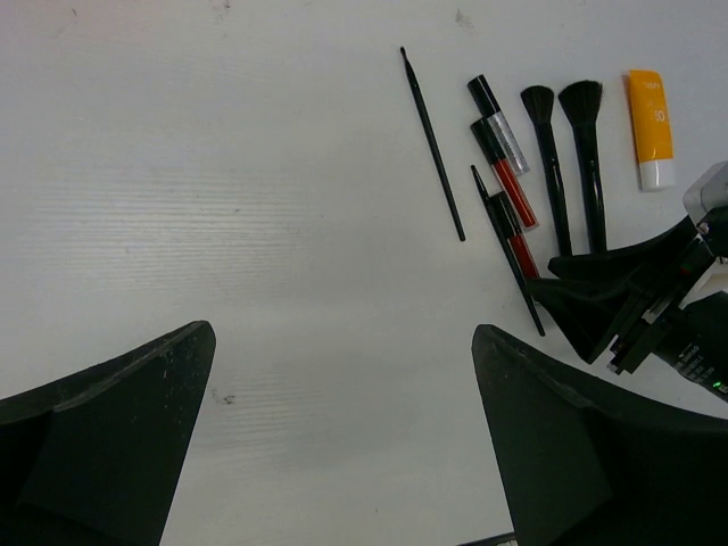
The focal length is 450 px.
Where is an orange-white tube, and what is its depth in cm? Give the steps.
Position in the image: (651, 127)
Opposite edges: (644, 70), (659, 189)
Apparent size = √((659 - 644)² + (189 - 70)²) = 120 px
True size ≈ 11.5 cm
Depth = focal length · true size / apparent size = 450 · 11.5 / 120 = 43.1 cm
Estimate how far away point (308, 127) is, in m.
0.33
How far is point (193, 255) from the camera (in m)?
0.30
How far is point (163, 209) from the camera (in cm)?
29.2
